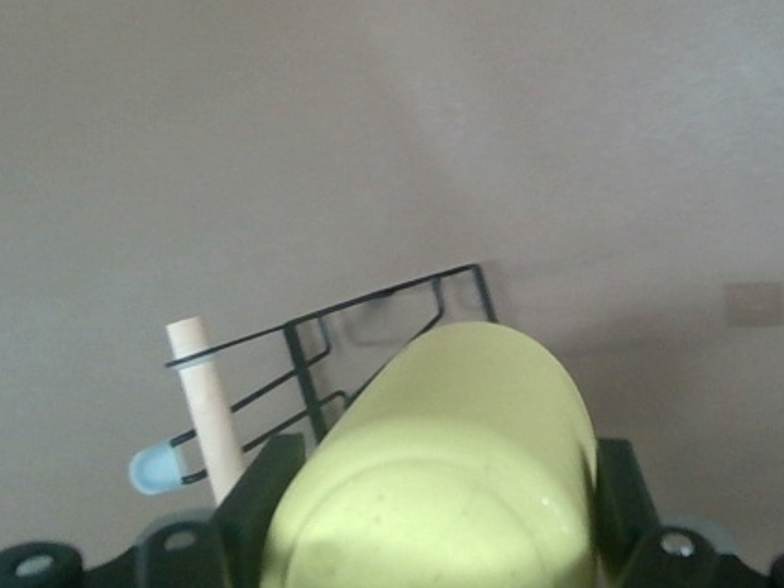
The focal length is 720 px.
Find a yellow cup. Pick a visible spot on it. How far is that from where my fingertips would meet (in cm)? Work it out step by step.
Where the fingertips would meet: at (455, 470), depth ~ 16.4 cm
Yellow cup: at (433, 526), depth ~ 11.9 cm
Ahead = object depth - fingertip depth = 11.9 - 16.4 = -4.5 cm
Right of the fingertips ~ -0.1 cm
Down from the fingertips ~ -0.7 cm
Total distance = sqrt(ahead**2 + right**2 + down**2) = sqrt((-4.5)**2 + (-0.1)**2 + (-0.7)**2) = 4.6 cm
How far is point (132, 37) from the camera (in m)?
0.48
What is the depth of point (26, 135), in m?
0.50
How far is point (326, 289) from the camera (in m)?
0.44
